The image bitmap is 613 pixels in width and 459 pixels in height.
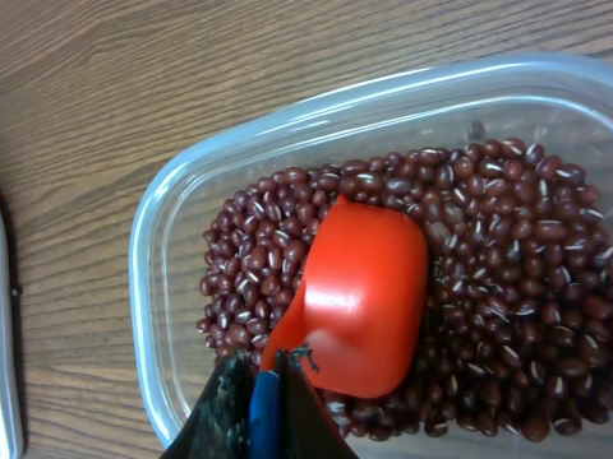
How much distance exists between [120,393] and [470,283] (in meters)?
0.206

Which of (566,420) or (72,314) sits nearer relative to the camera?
(566,420)

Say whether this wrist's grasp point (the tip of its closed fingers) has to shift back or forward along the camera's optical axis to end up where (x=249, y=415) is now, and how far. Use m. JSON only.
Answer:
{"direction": "back", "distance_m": 0.027}

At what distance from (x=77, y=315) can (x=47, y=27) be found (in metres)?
0.202

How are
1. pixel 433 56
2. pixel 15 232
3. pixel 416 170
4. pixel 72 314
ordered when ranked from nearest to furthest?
pixel 416 170 → pixel 433 56 → pixel 72 314 → pixel 15 232

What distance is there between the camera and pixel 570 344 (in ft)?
0.407

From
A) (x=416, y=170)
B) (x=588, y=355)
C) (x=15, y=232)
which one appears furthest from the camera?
(x=15, y=232)

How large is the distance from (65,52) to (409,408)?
0.295 metres

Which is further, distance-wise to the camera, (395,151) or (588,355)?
(395,151)

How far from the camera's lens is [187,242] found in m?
0.155

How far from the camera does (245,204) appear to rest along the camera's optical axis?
160 mm

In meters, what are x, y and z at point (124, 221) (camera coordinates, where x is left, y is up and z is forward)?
(0.109, 0.005, 0.240)

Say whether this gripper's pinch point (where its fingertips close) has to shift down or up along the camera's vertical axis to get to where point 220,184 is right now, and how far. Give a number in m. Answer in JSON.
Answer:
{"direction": "up", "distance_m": 0.051}

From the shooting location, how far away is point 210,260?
6.41 inches

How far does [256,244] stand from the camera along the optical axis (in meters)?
0.158

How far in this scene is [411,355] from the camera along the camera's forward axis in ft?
0.454

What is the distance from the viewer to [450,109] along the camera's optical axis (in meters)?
0.117

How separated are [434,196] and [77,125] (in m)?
0.234

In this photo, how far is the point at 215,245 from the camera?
0.532 ft

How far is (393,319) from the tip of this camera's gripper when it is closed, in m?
0.048

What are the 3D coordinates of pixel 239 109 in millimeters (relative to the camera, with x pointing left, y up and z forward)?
(35, 63, 213)

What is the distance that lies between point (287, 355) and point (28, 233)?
0.872 ft

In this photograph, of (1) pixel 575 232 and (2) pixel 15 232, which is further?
(2) pixel 15 232

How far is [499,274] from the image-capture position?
13.6cm

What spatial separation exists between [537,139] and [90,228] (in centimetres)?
24.1

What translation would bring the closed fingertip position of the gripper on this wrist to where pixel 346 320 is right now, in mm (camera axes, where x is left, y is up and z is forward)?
(-20, 7, 33)

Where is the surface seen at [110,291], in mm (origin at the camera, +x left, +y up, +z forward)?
(119, -38, 243)
